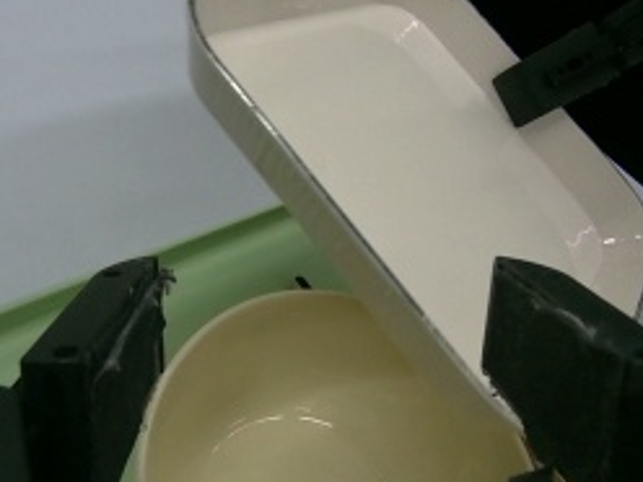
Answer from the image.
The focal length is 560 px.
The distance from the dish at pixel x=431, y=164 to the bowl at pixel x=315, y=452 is 11.8 cm.
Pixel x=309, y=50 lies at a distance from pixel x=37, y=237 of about 13.7 cm.
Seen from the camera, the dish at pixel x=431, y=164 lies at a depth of 21.4 cm.
